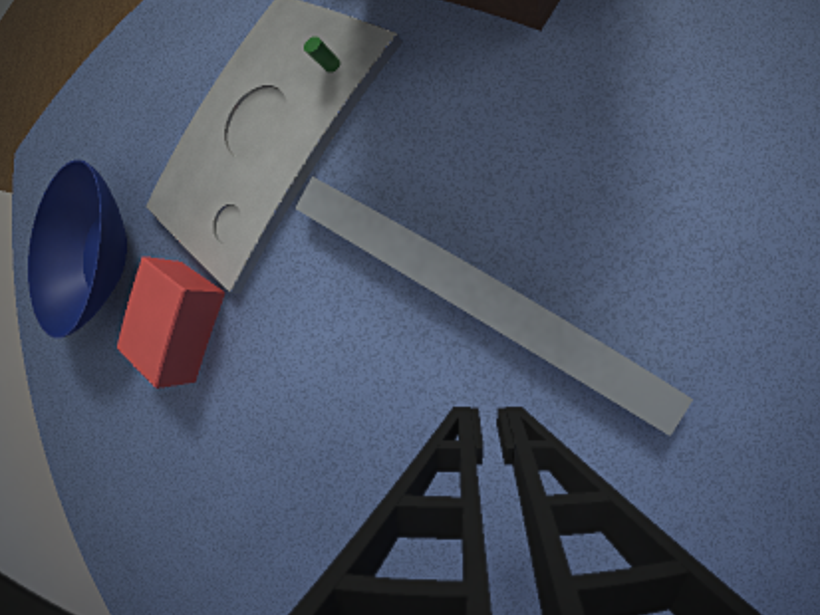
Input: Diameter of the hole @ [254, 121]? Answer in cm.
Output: 5.0
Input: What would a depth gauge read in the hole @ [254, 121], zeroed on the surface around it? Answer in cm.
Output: 0.3
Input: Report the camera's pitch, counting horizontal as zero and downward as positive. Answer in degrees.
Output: 71
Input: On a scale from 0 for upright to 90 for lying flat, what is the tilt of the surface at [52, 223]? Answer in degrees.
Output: 32
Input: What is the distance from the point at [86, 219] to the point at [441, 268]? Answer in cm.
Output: 31.8
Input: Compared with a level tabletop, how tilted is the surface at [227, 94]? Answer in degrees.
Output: 1
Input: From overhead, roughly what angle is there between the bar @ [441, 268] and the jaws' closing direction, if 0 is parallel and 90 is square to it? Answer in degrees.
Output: 30
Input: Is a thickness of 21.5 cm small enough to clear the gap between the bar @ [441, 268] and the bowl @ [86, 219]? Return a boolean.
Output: False
